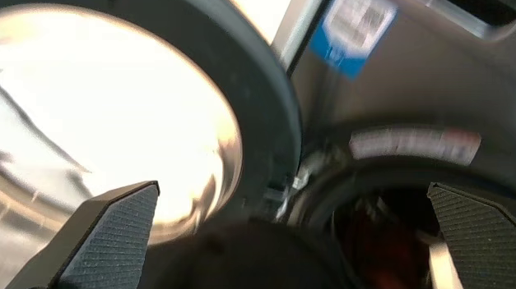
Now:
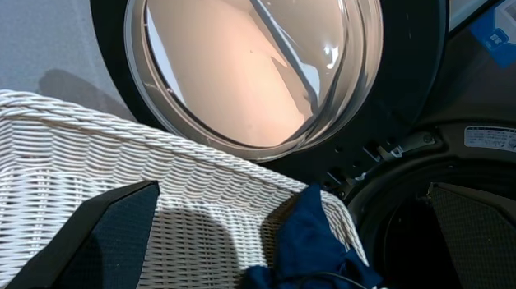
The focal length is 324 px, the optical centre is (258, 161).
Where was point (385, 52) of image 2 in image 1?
[236, 114]
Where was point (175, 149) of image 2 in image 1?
out of view
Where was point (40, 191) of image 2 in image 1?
out of view
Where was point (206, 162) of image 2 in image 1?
out of view
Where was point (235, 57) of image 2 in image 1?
[90, 183]
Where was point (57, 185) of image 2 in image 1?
out of view
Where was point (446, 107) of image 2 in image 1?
[326, 125]
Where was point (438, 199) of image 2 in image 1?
on the gripper
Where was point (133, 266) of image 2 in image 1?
on the gripper
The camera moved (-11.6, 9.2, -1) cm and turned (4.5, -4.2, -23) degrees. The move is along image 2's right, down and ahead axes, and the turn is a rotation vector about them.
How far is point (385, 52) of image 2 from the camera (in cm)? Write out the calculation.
Same point in image 1: (236, 114)
Lens distortion: small
Without the rotation = (236, 114) rotated by (-4.5, 4.2, 23) degrees = (274, 139)
Parallax in x = 274 − 385 = -111 px
Pixels from centre = 274 − 258 = 16 px
Depth = (focal length × move right − pixels from centre × move ahead) / parallax = (324 × (-11.6) − 16 × (-1)) / (-111) = (-3758.4 − (-16)) / (-111) = -3742.4 / (-111) = 33.7 cm
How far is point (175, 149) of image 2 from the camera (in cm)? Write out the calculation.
Same point in image 1: out of view, so can't triangulate
Estimated depth ≈ 29.0 cm
